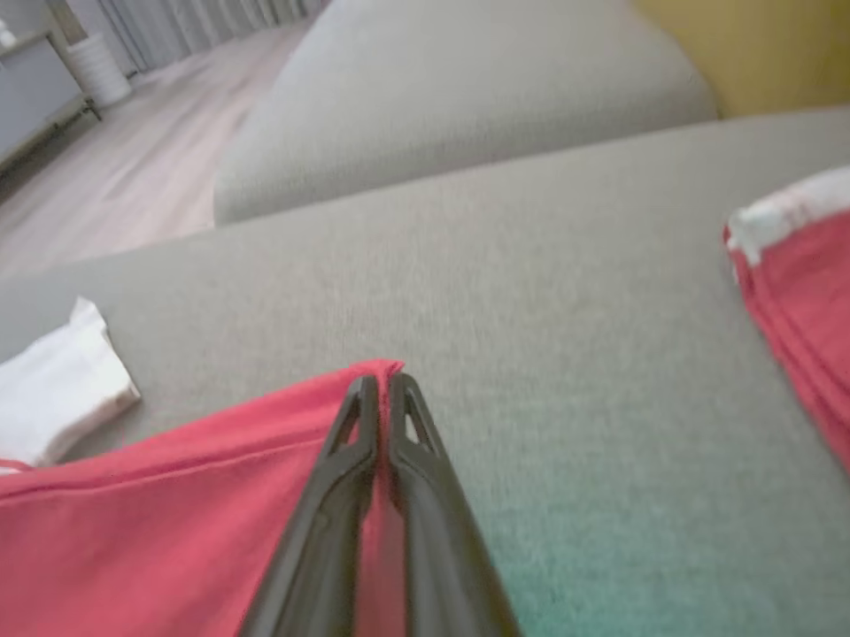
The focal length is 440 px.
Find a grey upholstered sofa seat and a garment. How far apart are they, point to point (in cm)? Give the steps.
Grey upholstered sofa seat: pixel (430, 87), depth ≈ 46.0 cm
Garment: pixel (33, 541), depth ≈ 14.8 cm
Offset across the image ≈ 39.1 cm
Depth offset = 46.0 - 14.8 = 31.2 cm
Distance = sqrt(offset across the image^2 + depth offset^2) = sqrt(39.1^2 + 31.2^2) = 50.0 cm
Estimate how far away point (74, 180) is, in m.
1.887
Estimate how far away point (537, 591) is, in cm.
12.2
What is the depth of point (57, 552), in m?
0.146
